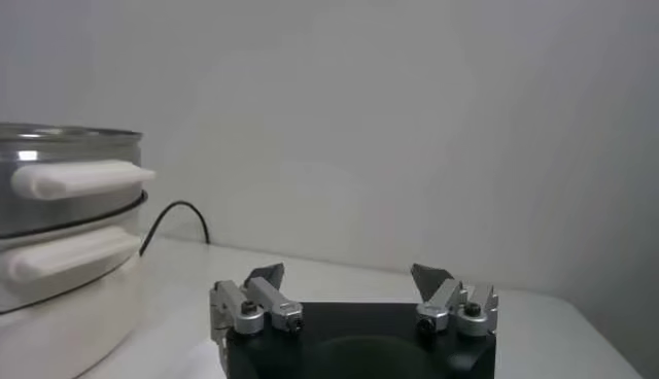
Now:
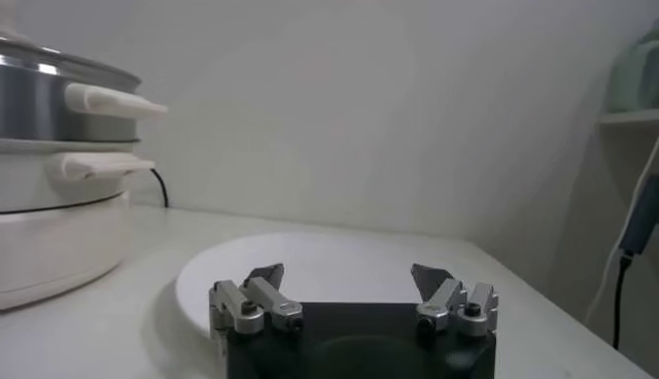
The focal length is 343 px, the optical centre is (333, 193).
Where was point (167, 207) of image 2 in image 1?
[207, 243]
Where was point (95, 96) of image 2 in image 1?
[43, 183]
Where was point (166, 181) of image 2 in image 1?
[205, 216]
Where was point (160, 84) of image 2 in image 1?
[196, 116]
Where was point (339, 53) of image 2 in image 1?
[386, 67]
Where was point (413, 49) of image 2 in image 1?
[481, 55]
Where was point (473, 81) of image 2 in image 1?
[567, 89]
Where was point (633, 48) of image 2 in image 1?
out of view
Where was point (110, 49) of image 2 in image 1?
[150, 83]
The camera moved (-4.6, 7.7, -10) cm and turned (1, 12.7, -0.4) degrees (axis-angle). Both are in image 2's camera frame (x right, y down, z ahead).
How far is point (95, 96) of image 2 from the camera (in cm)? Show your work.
In image 1: (43, 183)
Lens distortion: small
Corrected for the turn = (43, 183) rotated by (-1, -12.7, 0.4) degrees = (-120, 184)
Disparity in x = -120 - 95 = -215 px
Pixels from centre = -120 - 333 = -453 px
Depth = (focal length × move right - pixels from centre × move ahead) / disparity = (343 × (-4.6) - (-453) × (-10)) / (-215) = (-1577.8 - 4530) / (-215) = -6107.8 / (-215) = 28.4 cm
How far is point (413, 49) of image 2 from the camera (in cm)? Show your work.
In image 1: (481, 55)
Lens distortion: small
Corrected for the turn = (481, 55) rotated by (-1, -12.7, 0.4) degrees = (398, 71)
Disparity in y = 71 - 49 = 22 px
Pixels from centre = 71 - 193 = -122 px
Depth = (focal length × move down - pixels from centre × move ahead) / disparity = (343 × 7.7 - (-122) × (-10)) / 22 = (2641.1 - 1220) / 22 = 1421.1 / 22 = 64.6 cm
